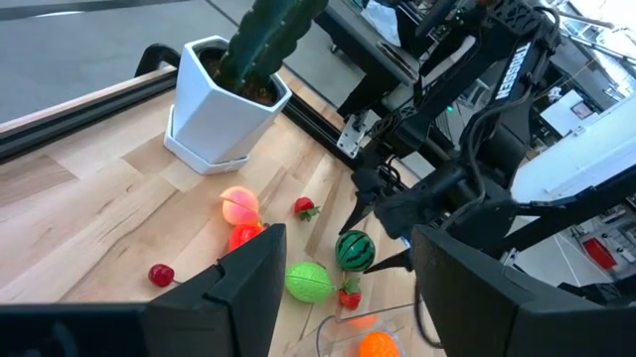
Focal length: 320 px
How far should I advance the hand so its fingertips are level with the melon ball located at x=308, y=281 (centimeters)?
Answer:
Ignoring sideways offset, the melon ball located at x=308, y=281 is ahead of the fingertips along the gripper's axis by 23.1 cm.
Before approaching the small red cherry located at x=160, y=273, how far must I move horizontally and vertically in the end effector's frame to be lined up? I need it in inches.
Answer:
To line the gripper up with the small red cherry located at x=160, y=273 in its own frame, it should move 6.7 in to the left and 5.4 in down.
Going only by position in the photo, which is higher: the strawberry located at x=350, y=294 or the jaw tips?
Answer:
The jaw tips are higher in the photo.
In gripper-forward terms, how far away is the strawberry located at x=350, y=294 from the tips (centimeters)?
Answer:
Only counting the approach direction, the strawberry located at x=350, y=294 is forward of the fingertip plane by 27.6 cm.
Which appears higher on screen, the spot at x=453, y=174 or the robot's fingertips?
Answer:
The spot at x=453, y=174 is higher in the photo.
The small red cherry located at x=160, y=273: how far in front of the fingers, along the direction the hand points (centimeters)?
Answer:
To be level with the small red cherry located at x=160, y=273, the gripper must still advance 17.0 cm.
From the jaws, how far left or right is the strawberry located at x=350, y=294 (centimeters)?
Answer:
To line the gripper up with the strawberry located at x=350, y=294, it needs to move 3.1 cm to the right.
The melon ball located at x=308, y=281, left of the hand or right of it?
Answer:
The melon ball located at x=308, y=281 is positioned to the gripper's left.
